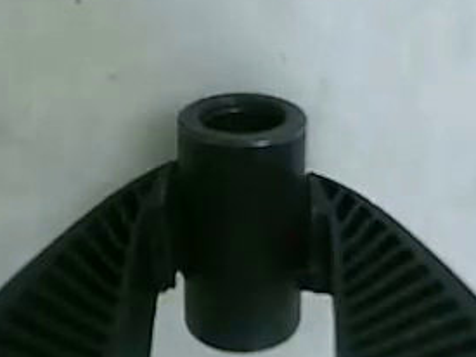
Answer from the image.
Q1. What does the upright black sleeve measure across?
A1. 2.2cm

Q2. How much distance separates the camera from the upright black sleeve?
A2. 11.5cm

